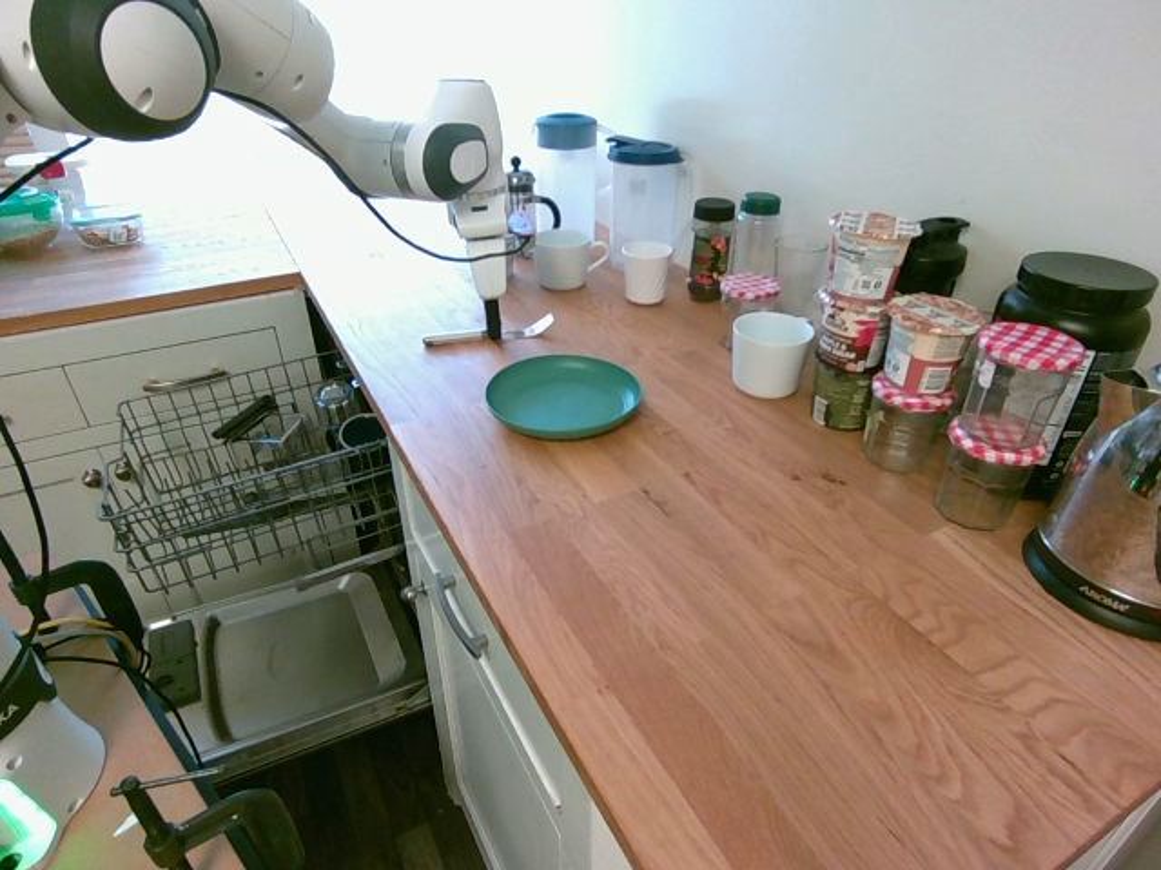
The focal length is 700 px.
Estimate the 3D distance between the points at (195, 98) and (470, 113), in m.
0.409
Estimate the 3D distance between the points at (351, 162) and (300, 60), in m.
0.235
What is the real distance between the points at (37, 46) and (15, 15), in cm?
2.7
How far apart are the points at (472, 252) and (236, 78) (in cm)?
34.8
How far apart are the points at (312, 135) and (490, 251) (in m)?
0.236
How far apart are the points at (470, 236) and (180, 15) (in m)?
0.441
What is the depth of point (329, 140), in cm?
78.9
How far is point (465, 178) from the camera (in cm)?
82.1
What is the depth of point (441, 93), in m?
0.821
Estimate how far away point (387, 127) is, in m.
0.807
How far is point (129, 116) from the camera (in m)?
0.451
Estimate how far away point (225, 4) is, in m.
0.527
